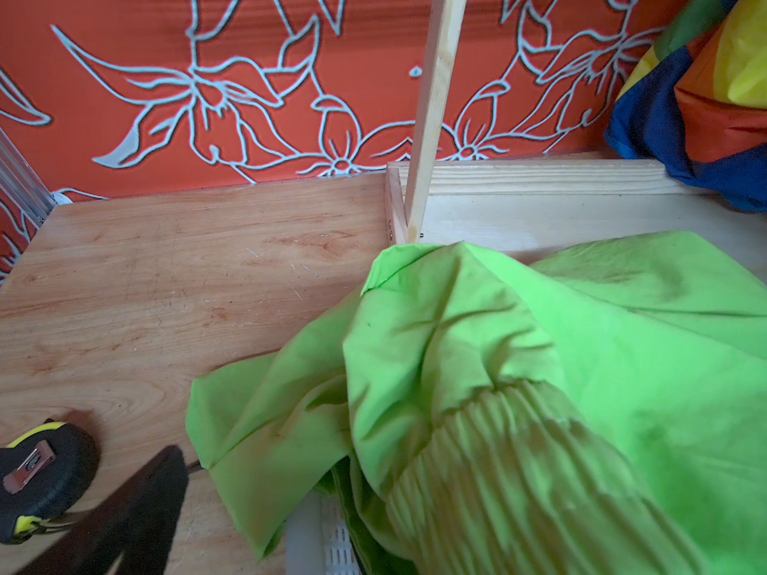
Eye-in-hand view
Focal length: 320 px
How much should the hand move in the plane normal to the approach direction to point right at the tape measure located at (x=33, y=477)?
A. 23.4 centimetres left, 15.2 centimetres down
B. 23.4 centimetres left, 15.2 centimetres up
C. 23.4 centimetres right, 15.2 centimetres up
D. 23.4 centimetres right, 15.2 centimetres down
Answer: A
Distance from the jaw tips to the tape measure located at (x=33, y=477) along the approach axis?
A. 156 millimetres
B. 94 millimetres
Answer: B
